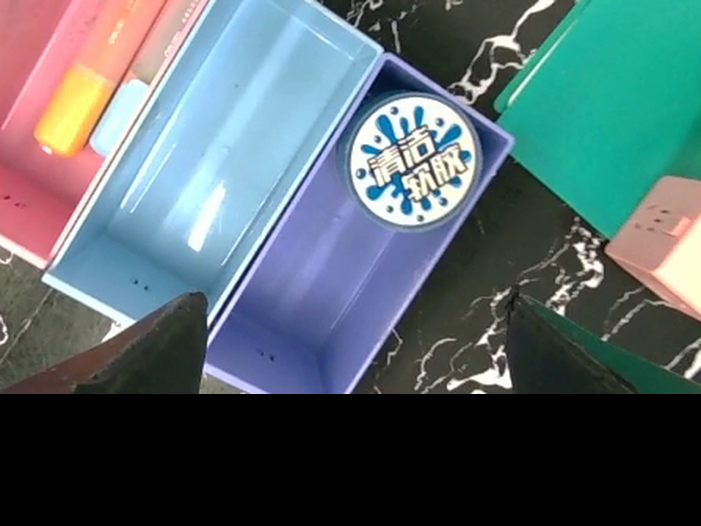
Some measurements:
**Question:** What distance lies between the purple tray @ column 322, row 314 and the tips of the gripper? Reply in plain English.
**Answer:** Around 220 mm, I'd say.

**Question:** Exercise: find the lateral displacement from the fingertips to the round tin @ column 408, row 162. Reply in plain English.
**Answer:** Approximately 25 mm right.

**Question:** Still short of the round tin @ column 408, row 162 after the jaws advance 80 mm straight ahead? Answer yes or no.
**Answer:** Yes

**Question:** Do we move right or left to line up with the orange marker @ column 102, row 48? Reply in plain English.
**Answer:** Left!

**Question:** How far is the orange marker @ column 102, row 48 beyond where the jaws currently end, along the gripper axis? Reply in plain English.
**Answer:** Roughly 184 mm ahead of the tips.

